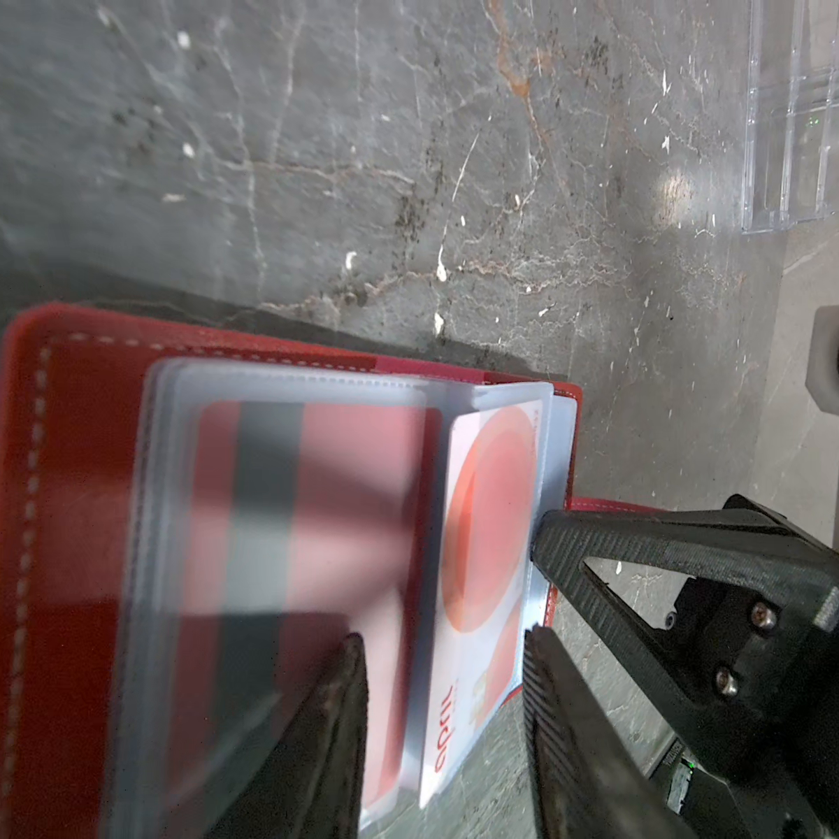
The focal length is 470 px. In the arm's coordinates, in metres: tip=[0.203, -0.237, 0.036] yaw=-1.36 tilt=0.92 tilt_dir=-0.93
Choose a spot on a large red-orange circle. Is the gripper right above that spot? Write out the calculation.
Large red-orange circle: pixel (489, 511)
Where the gripper would land: (393, 639)
Offset right in the picture ≈ 0.033 m
Offset up in the picture ≈ 0.019 m
Picture right, in the arm's axes = (cos(yaw), sin(yaw)) = (cos(-1.36), sin(-1.36)) = (0.209, -0.978)
Picture up, in the arm's axes = (-sin(yaw), cos(yaw)) = (0.978, 0.209)
Move = offset right × picture right + offset up × picture up = 0.033 × (0.209, -0.978) + 0.019 × (0.978, 0.209) = (0.025, -0.028) m
Target = tip + move = (0.203, -0.237) + (0.025, -0.028) = (0.228, -0.265) m
Length of the move = √(0.025² + (-0.028)²) = 0.038 m
Lined up (within 0.02 m)? 0.038 ≥ 0.02, so no
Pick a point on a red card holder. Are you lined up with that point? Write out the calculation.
Red card holder: pixel (75, 362)
Where the gripper would land: (393, 639)
Offset right in the picture ≈ -0.051 m
Offset up in the picture ≈ 0.059 m
Picture right, in the arm's axes = (cos(yaw), sin(yaw)) = (cos(-1.36), sin(-1.36)) = (0.209, -0.978)
Picture up, in the arm's axes = (-sin(yaw), cos(yaw)) = (0.978, 0.209)
Move = offset right × picture right + offset up × picture up = -0.051 × (0.209, -0.978) + 0.059 × (0.978, 0.209) = (0.047, 0.062) m
Target = tip + move = (0.203, -0.237) + (0.047, 0.062) = (0.250, -0.175) m
Length of the move = √(0.047² + 0.062²) = 0.078 m
Lined up (within 0.02 m)? 0.078 ≥ 0.02, so no
